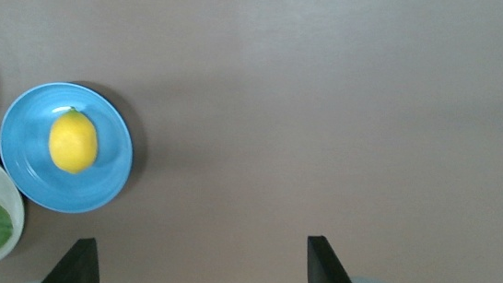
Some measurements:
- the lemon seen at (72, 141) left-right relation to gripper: Left
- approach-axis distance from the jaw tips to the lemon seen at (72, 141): 0.316 m
